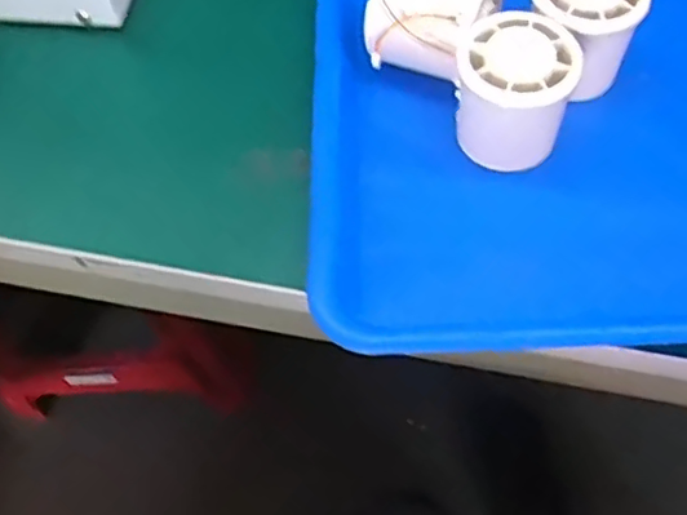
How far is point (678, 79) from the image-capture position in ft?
1.306

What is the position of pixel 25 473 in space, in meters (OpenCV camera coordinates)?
(-0.458, 0.311, 1.100)

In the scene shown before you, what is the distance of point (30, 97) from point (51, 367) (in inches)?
25.19

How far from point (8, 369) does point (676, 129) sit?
894 mm

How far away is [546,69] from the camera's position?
322mm

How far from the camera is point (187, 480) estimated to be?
1113 millimetres

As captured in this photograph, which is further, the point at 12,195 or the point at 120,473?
the point at 120,473

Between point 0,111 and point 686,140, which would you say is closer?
point 686,140

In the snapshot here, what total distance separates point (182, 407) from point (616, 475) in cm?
59.6

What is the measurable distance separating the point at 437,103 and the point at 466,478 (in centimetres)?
73.5

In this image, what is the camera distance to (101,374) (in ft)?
3.239

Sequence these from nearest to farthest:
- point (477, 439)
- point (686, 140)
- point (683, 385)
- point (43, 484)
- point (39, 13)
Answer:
point (683, 385), point (686, 140), point (39, 13), point (477, 439), point (43, 484)

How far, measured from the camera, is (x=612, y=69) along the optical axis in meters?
0.358

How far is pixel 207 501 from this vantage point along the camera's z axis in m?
1.117

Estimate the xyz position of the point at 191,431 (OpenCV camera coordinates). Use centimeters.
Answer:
(-21.6, 25.2, 108.0)

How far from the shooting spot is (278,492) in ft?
3.560

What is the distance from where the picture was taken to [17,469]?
3.590 ft

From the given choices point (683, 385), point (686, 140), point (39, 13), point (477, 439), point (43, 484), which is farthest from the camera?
point (43, 484)

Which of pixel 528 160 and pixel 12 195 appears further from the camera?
pixel 12 195

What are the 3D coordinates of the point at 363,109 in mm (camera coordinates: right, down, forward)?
(11, -75, 365)

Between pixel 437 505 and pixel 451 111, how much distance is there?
2.532 feet

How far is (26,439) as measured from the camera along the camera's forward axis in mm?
1086

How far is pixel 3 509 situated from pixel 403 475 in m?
0.581
